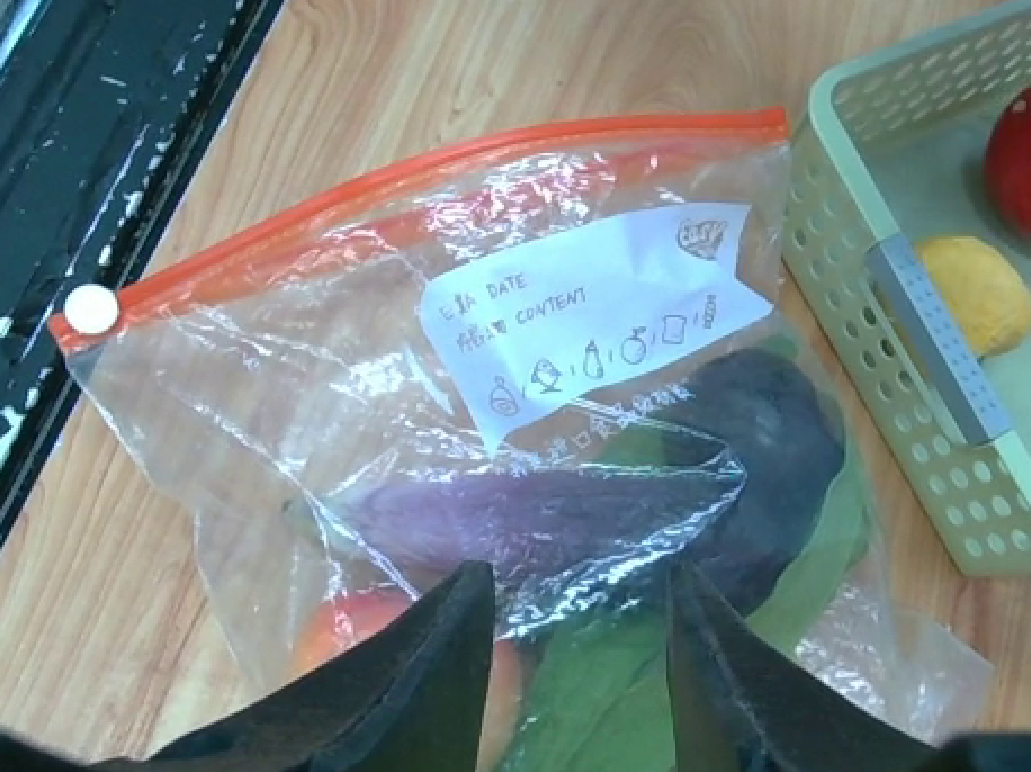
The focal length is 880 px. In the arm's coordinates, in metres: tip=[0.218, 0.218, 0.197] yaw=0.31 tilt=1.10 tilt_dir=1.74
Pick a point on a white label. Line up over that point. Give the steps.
White label: pixel (572, 311)
Spot straight below the gripper: (459, 627)
Error right in the picture ~ 0.023 m
Error up in the picture ~ 0.095 m
Picture right, in the arm's axes = (cos(yaw), sin(yaw)) = (cos(0.31), sin(0.31)) = (0.952, 0.305)
Picture up, in the arm's axes = (-sin(yaw), cos(yaw)) = (-0.305, 0.952)
Move = error right * picture right + error up * picture up = 0.023 * (0.952, 0.305) + 0.095 * (-0.305, 0.952) = (-0.007, 0.097) m
Goal = tip + move = (0.218, 0.218) + (-0.007, 0.097) = (0.211, 0.315) m
Length of the move = sqrt((-0.007)**2 + 0.097**2) = 0.097 m
Lined up before the move (within 0.02 m)? 0.097 >= 0.02, so no
